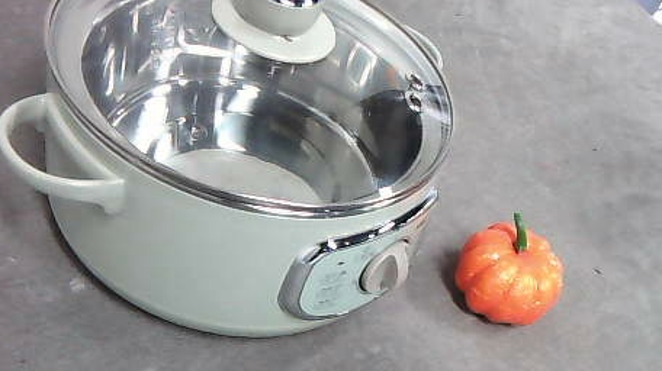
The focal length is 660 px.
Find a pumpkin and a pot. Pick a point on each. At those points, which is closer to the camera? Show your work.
Pumpkin: pixel (510, 274), depth ≈ 48.2 cm
Pot: pixel (182, 257), depth ≈ 35.8 cm
Depths: 35.8 < 48.2
Answer: pot
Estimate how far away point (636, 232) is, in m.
0.647
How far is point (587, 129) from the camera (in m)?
0.737
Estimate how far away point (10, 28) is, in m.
0.548
